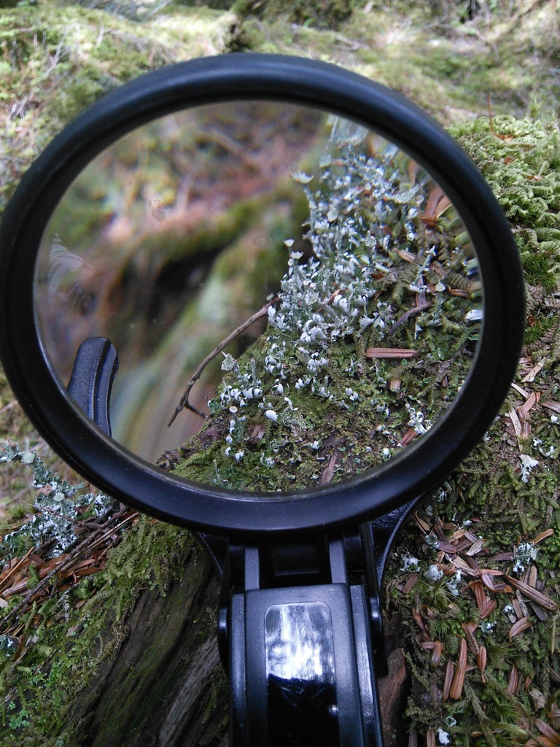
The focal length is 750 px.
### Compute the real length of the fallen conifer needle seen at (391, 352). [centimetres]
Approx. 1.1 cm

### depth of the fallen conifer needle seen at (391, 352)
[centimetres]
Approx. 16.3 cm

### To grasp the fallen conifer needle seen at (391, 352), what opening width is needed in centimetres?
Approx. 0.2 cm

